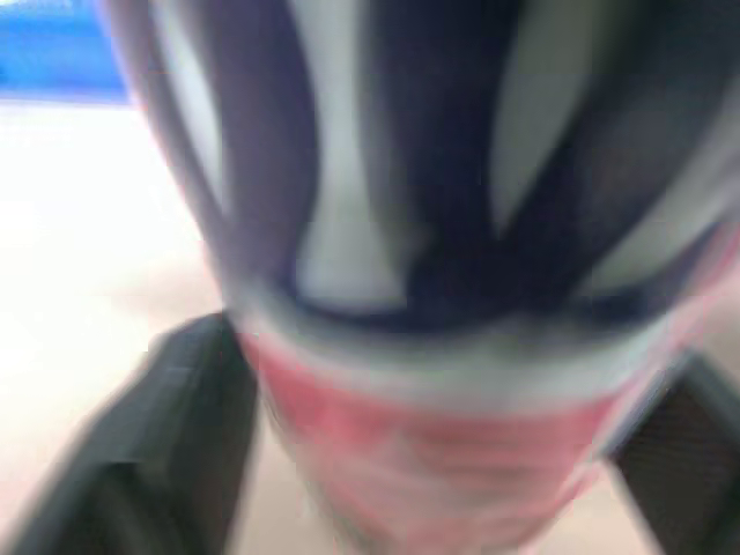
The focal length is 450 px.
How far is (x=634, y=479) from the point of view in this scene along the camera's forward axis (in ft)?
0.242

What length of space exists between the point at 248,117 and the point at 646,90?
0.134 feet

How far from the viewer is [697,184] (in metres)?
0.055

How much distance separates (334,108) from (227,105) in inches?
0.66

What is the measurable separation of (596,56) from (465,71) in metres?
0.011

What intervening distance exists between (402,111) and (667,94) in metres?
0.024

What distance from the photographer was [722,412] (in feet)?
0.200

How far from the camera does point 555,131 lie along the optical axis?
0.128ft

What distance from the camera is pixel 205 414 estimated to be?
62mm

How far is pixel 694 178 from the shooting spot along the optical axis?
0.053 metres

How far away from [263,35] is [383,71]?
0.56 inches

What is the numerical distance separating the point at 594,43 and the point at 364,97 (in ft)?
0.065

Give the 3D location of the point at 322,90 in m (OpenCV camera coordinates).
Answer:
(-0.005, -0.019, 0.045)

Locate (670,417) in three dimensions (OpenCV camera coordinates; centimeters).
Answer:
(4.5, 2.1, 6.7)

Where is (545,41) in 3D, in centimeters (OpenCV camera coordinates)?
(1.5, -2.0, 3.8)

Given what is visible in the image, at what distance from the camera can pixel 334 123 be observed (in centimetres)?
4.5

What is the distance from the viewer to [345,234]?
5.1 centimetres

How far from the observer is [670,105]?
42 millimetres
